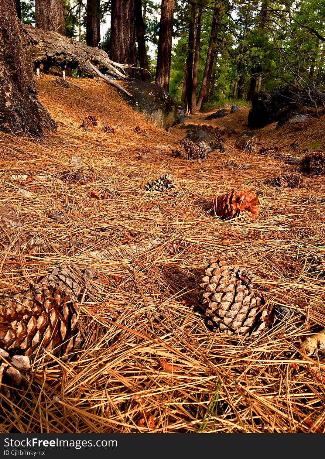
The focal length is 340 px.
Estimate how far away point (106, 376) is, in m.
1.567
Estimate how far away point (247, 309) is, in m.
1.721
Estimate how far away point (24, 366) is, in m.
1.545
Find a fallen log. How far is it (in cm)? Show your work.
Pixel: (69, 54)
Opposite edges: (27, 40), (127, 76)
Span in the image = √((127 − 27)² + (76 − 40)²) = 106 px
Real span ≈ 139.5 cm
Depth = focal length × real span / span in the image = 340 × 139.5 / 106 = 447.5 cm
